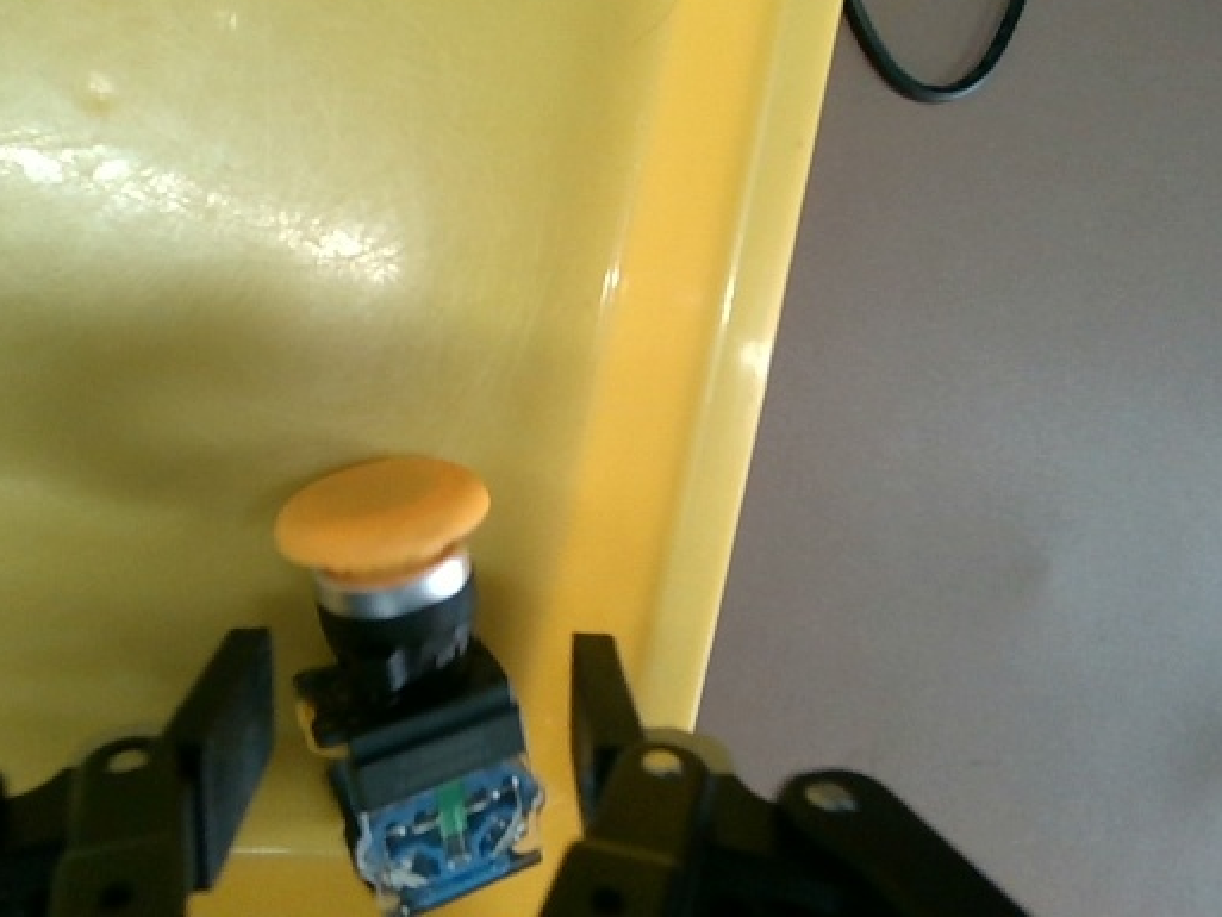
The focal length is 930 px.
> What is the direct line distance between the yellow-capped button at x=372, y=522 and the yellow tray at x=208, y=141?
around 7.7 centimetres
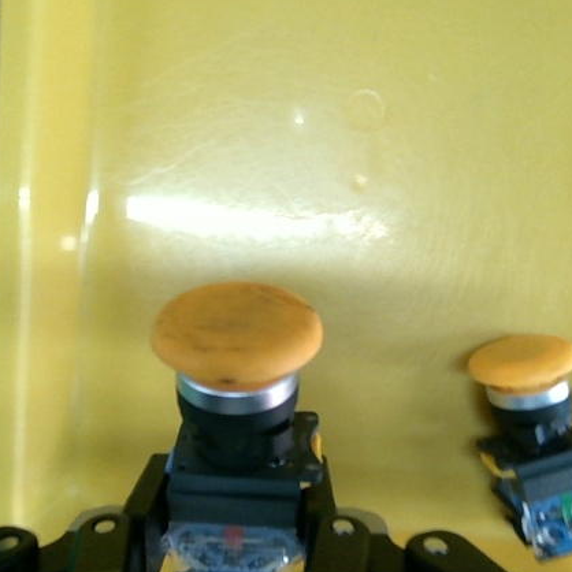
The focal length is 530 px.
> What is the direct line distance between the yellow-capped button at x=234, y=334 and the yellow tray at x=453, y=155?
around 13.6 centimetres
